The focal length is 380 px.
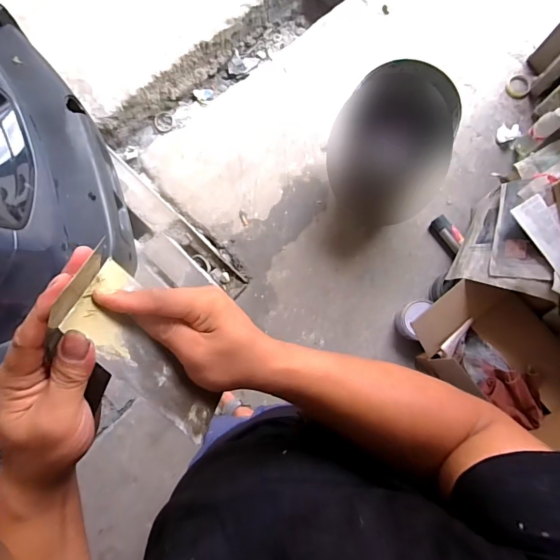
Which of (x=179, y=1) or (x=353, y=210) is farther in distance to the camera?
(x=179, y=1)

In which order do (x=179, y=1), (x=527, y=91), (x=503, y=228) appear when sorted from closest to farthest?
(x=503, y=228), (x=527, y=91), (x=179, y=1)

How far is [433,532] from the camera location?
0.758ft

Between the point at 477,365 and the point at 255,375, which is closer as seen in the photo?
the point at 255,375

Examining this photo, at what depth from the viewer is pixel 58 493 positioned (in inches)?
10.70

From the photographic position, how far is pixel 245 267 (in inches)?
55.97

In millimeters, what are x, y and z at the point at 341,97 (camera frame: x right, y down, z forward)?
(236, -698, 1470)

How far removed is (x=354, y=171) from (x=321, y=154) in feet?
0.71

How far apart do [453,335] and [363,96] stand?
77.8 cm

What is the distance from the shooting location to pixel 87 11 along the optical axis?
1640 millimetres

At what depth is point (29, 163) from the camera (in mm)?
749

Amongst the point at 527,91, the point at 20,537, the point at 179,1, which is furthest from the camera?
the point at 179,1

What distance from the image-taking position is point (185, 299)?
0.905 feet

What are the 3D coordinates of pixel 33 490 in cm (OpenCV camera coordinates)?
(-16.2, 13.8, 25.2)

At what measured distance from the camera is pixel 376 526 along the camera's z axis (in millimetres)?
244

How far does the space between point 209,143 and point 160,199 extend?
11.44 inches

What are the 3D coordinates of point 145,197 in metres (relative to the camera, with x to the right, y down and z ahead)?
(-0.518, -0.318, 1.486)

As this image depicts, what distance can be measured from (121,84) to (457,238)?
1.42 metres

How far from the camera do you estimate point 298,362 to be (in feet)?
1.02

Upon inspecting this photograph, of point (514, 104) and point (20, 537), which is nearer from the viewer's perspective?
point (20, 537)

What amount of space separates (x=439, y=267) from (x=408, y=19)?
98.6 centimetres

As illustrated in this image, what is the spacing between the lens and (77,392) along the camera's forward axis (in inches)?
9.55

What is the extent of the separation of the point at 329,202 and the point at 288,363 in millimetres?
1173
